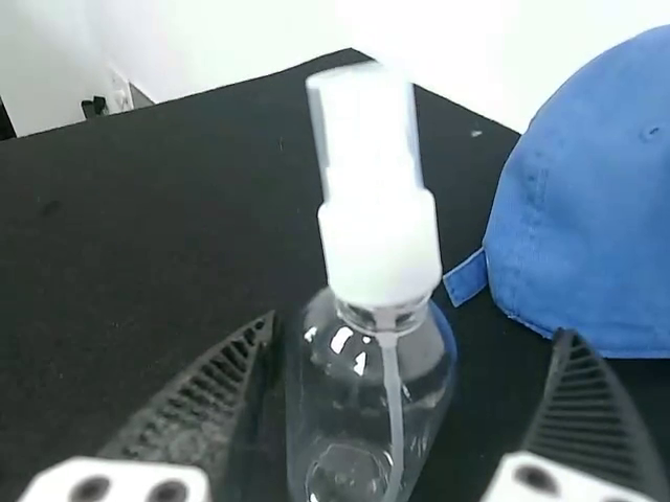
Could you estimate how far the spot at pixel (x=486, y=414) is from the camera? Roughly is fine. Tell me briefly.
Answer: The distance between the lens and the spot at pixel (x=486, y=414) is 7 inches.
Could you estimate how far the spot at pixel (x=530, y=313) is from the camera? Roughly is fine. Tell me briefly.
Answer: The distance between the lens and the spot at pixel (x=530, y=313) is 8 inches.
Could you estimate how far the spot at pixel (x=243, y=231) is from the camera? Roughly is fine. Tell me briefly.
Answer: The distance between the lens and the spot at pixel (x=243, y=231) is 10 inches.
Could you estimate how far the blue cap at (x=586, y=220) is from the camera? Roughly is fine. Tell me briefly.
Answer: The distance between the lens and the blue cap at (x=586, y=220) is 7 inches.
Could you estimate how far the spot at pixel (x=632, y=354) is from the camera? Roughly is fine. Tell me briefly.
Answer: The distance between the lens and the spot at pixel (x=632, y=354) is 7 inches.
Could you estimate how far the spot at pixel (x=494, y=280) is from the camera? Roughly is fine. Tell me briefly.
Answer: The distance between the lens and the spot at pixel (x=494, y=280) is 8 inches.
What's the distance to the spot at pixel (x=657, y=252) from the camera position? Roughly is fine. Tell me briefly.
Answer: The distance from the camera to the spot at pixel (x=657, y=252) is 6 inches.
